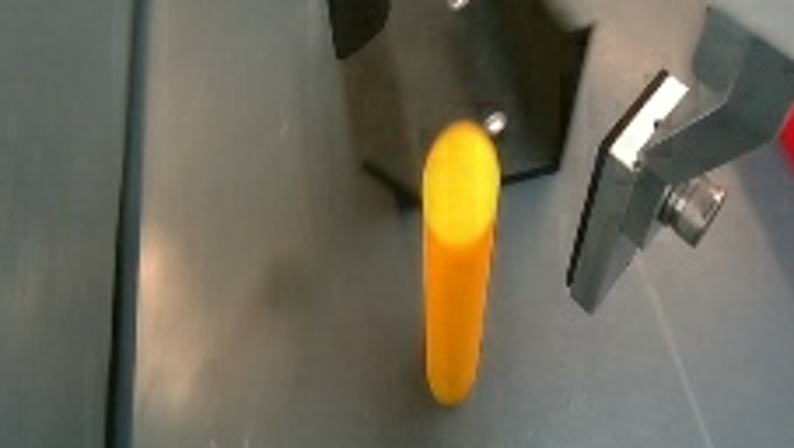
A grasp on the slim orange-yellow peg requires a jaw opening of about 2 centimetres.
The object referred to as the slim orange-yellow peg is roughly 10 centimetres long.
